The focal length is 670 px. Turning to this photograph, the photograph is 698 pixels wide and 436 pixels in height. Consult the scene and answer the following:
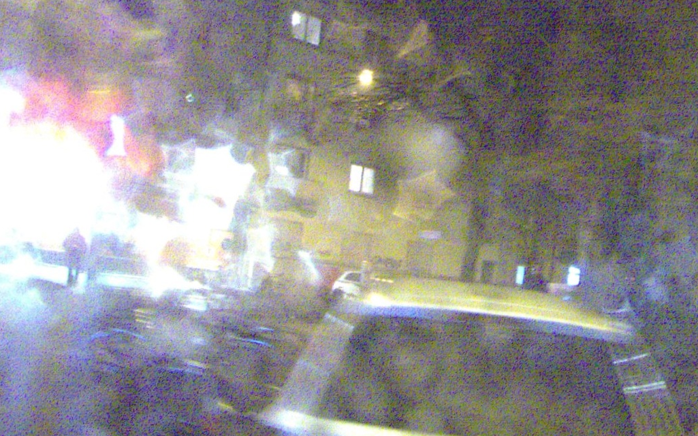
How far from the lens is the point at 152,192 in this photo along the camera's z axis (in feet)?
92.7

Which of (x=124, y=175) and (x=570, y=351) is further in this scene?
(x=124, y=175)

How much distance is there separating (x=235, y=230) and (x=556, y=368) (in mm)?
29919

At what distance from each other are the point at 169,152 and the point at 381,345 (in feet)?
4.43

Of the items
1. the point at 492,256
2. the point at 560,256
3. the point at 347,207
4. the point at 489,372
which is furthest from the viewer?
the point at 560,256

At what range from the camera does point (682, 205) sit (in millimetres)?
10453

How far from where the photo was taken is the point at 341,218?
112ft

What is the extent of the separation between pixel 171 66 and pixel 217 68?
20 cm

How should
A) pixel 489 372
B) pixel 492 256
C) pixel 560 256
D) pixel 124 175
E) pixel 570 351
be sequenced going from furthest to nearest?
pixel 560 256 > pixel 492 256 > pixel 124 175 > pixel 489 372 > pixel 570 351

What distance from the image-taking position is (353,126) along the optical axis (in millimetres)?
8407

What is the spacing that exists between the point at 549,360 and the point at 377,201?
32975mm

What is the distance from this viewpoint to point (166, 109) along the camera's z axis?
316 cm

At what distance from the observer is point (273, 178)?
31863 millimetres

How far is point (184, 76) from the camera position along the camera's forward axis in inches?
126

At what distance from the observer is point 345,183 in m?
34.4

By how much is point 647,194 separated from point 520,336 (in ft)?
18.4

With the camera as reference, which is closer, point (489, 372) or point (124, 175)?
point (489, 372)

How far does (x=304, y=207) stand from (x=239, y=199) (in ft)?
11.0

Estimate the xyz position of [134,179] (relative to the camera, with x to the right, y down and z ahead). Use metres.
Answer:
(-8.97, -1.46, 29.77)

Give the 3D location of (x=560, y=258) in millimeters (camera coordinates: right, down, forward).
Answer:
(13428, 2459, 41551)

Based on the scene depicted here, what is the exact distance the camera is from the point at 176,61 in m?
3.20

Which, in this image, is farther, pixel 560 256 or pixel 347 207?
pixel 560 256

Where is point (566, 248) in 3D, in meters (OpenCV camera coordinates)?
(13.85, 1.83, 41.77)
